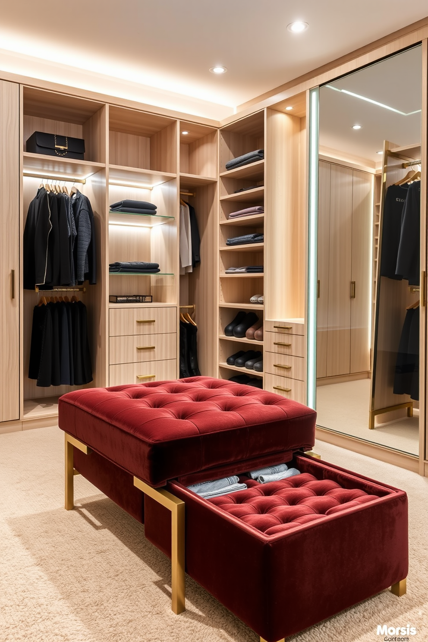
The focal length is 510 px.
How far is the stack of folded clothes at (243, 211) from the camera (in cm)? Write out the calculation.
Edges: (228, 215), (263, 209)
True size parallel to the image plane: about 30.1 cm
Apparent size = sqrt((263 - 228)^2 + (215 - 209)^2) = 36 px
Depth = focal length * true size / apparent size = 510 * 30.1 / 36 = 426.4 cm
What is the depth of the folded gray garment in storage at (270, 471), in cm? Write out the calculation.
Edges: (249, 476), (286, 465)
True size parallel to the image plane: about 15.6 cm
Apparent size = sqrt((286 - 249)^2 + (476 - 465)^2) = 39 px
Depth = focal length * true size / apparent size = 510 * 15.6 / 39 = 204.0 cm
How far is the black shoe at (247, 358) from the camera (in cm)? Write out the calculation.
Edges: (236, 366), (256, 351)
True size parallel to the image plane: about 22.2 cm
Apparent size = sqrt((256 - 236)^2 + (366 - 351)^2) = 25 px
Depth = focal length * true size / apparent size = 510 * 22.2 / 25 = 452.9 cm
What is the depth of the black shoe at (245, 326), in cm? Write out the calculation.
Edges: (255, 313), (235, 337)
True size parallel to the image plane: about 27.1 cm
Apparent size = sqrt((255 - 235)^2 + (337 - 313)^2) = 31 px
Depth = focal length * true size / apparent size = 510 * 27.1 / 31 = 445.8 cm
